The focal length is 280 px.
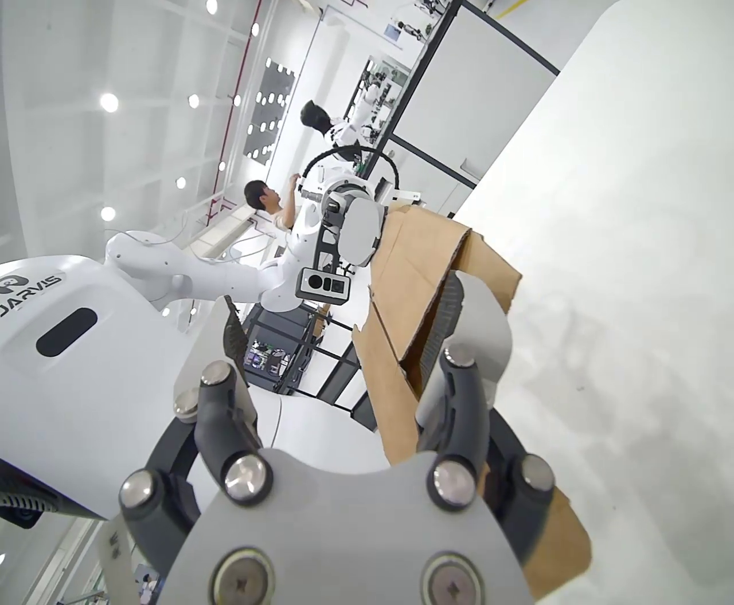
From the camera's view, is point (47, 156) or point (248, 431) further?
point (47, 156)

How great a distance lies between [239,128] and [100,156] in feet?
10.243

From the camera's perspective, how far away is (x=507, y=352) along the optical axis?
8.6cm

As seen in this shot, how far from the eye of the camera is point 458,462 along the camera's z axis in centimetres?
6.2

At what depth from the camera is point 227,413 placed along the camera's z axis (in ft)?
0.243

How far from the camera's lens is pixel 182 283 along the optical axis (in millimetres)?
549

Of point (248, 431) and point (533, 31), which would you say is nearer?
point (248, 431)

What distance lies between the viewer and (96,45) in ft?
10.000

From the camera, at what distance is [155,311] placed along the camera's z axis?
0.386 m

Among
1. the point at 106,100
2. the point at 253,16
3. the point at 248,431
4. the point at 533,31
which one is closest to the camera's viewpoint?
the point at 248,431

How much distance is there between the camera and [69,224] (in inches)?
148.36

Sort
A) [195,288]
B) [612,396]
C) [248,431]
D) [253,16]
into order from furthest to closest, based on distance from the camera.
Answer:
[253,16], [195,288], [612,396], [248,431]

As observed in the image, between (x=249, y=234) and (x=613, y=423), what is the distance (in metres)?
6.831

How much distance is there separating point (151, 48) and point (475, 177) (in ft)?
17.837

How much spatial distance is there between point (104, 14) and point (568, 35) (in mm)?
4945

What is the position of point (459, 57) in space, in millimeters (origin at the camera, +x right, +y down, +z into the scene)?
(288, -644, 702)

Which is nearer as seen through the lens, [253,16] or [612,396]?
[612,396]

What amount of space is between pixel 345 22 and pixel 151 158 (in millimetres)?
4325

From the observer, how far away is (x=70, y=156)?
341.9 centimetres

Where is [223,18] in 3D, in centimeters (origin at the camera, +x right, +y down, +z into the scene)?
(-223.1, -483.4, 447.0)

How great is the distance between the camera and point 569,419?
235mm

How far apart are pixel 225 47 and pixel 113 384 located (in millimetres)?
6961

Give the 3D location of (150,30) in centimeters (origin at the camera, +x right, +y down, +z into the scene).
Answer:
(-284.9, -376.7, 358.2)
